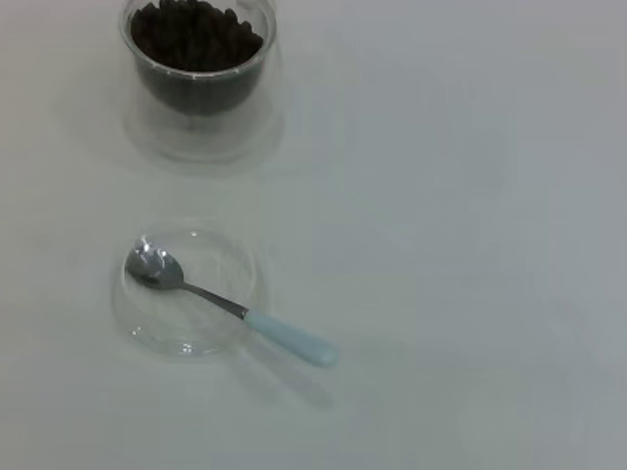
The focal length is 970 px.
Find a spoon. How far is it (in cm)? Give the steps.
Location: (150, 266)
Edges: (130, 255), (332, 364)
Apparent span = √((332 − 130)² + (364 − 255)²) = 230 px
Physical span ≈ 13.1 cm
Distance = focal length × physical span ÷ apparent span = 970 × 13.1 ÷ 230 = 55.2 cm
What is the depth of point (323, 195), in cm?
58.9
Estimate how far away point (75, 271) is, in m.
0.545
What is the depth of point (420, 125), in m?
0.624
